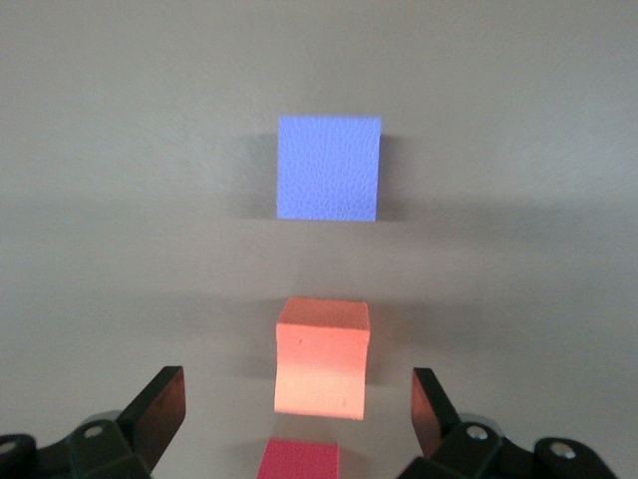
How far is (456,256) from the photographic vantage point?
29.3 centimetres

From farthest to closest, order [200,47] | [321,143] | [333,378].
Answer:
[200,47] > [333,378] > [321,143]

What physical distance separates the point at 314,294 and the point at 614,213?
0.755ft

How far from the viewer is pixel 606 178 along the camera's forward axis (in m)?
0.276

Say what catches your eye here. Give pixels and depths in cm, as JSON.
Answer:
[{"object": "purple-blue cube", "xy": [328, 168], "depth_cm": 23.2}]

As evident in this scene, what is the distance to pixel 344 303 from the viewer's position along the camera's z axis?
29.9 centimetres

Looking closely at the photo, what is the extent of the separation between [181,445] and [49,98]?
302 millimetres

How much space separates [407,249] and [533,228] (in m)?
0.094

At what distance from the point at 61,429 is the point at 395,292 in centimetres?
31.6

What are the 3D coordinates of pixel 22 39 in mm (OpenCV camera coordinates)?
(-223, -152, 286)

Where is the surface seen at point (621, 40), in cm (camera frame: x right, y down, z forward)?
(20.4, -13.8, 26.2)

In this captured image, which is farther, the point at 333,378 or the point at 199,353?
the point at 199,353

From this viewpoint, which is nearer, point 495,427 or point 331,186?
point 331,186

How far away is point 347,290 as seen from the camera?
0.994ft

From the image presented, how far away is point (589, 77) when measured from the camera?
0.267 meters

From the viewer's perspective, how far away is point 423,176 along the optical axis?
0.935 ft

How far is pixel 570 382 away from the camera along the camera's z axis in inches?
11.86

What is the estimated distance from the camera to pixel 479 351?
303mm
